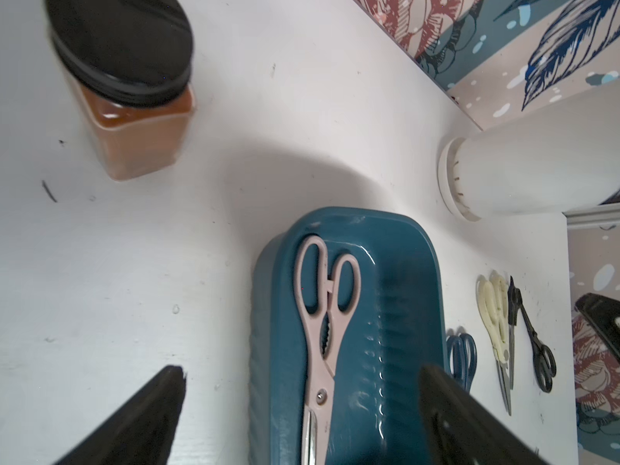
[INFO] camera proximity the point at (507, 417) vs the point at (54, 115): the point at (54, 115)
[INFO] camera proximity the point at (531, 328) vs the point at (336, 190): the point at (336, 190)
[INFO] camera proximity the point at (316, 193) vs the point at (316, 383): the point at (316, 383)
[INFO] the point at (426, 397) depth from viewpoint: 9.3 centimetres
